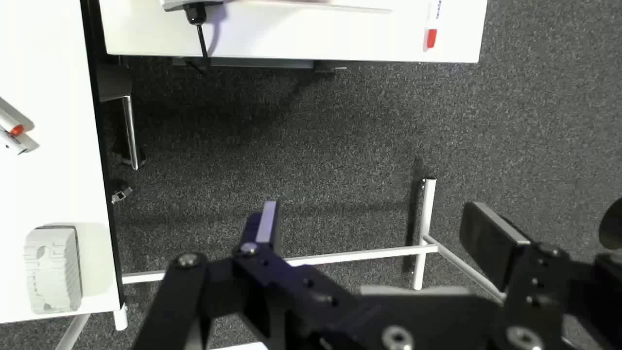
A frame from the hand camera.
Under 100 cm from the camera, the spot at 262,42?
Answer:
Yes.
The spot at 61,308 is how far from the camera, in cm? Just the number.
Answer:
51.2
Quick one: depth of the spot at 478,76, in cm? Just the number.
Answer:
145.9
Say whether the spot at 47,161 sits closer to the lens than the spot at 231,159 does.
Answer:
Yes.
How much distance separates the camera from the spot at 156,62, in cm? Just the number.
Answer:
114.1
What's the distance from my viewpoint to the spot at 140,61, in cm? Just the number.
Answer:
113.1
What's the straight distance from the spot at 61,308 over to the spot at 47,161, in cm? Just the number.
Answer:
22.7
Give the 3D distance separating the spot at 156,62 and the spot at 140,61. Report lengths in cm. Just the number.
Answer:
5.1
